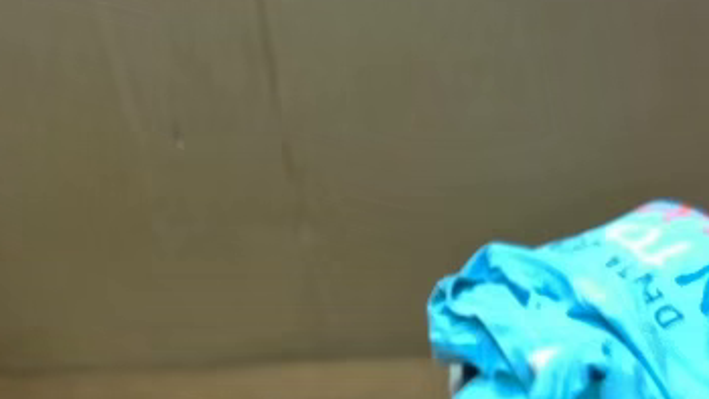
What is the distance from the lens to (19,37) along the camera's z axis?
572mm

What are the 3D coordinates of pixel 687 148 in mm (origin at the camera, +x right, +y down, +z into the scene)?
(277, -41, 591)

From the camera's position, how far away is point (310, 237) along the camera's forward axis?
63.6 centimetres

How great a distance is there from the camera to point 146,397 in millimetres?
646

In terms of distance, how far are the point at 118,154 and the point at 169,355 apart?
230 mm

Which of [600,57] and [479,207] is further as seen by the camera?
[479,207]

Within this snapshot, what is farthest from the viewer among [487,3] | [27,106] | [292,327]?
[292,327]

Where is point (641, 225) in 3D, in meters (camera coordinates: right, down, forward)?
(0.209, 0.020, 0.513)

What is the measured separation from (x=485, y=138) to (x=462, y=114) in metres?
0.030

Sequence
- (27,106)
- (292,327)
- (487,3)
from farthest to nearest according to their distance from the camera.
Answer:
(292,327) → (27,106) → (487,3)

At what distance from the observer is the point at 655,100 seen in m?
0.577

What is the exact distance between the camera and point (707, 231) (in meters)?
0.482

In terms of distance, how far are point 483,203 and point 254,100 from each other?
22.7 centimetres

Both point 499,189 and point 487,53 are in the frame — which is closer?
point 487,53

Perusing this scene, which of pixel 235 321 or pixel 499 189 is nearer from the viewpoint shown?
pixel 499 189

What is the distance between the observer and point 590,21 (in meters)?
0.555

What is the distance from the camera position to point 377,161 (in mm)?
605

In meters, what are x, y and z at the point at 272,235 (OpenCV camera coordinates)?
(-0.081, 0.036, 0.636)

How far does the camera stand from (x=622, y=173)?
0.600 meters

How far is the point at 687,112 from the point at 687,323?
228 mm

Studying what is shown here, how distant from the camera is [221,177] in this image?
615mm

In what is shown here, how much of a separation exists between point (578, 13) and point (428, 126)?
0.478 feet

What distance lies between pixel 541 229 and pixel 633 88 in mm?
141
